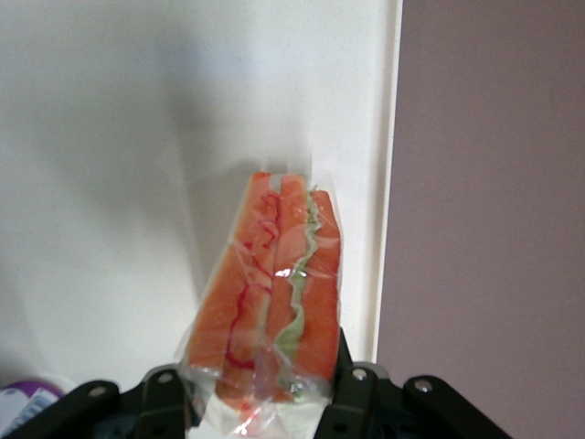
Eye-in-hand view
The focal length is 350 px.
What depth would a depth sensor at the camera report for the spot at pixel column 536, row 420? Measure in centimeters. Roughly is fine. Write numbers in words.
thirty centimetres

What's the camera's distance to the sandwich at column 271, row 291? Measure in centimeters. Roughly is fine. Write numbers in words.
thirteen centimetres

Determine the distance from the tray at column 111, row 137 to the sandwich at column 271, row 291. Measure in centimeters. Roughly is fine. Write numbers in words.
fourteen centimetres

